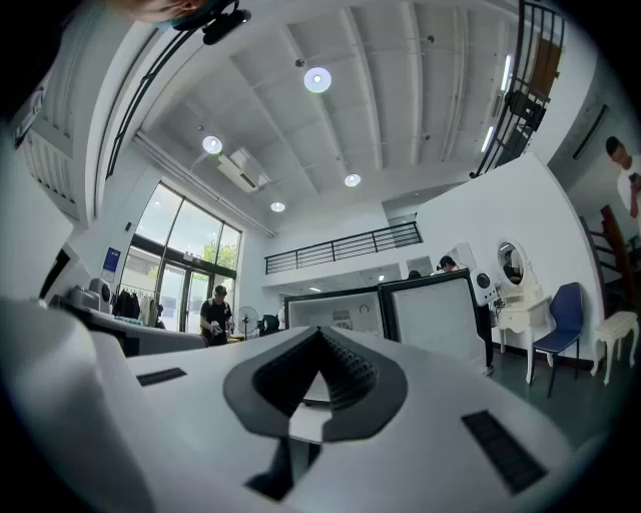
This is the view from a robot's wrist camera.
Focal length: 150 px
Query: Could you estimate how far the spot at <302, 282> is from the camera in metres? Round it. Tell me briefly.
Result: Estimated at 5.2 m.
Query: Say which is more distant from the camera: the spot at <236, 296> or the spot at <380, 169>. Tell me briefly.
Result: The more distant is the spot at <380, 169>.
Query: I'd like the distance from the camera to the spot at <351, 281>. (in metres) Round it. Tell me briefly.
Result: It's 5.2 m away.
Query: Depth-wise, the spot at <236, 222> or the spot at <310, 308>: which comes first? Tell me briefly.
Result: Should be the spot at <310, 308>.
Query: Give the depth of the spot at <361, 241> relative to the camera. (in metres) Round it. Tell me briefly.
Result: It's 5.0 m away.
